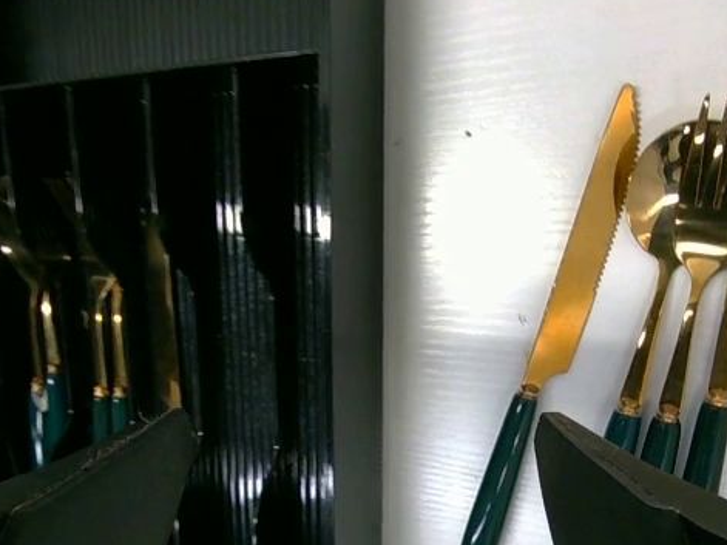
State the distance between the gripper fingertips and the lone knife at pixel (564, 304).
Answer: 11.4 centimetres
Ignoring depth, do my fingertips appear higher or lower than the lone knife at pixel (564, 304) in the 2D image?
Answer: lower
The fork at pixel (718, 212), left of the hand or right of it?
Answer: right
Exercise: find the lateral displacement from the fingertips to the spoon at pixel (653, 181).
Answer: right: 9.6 centimetres
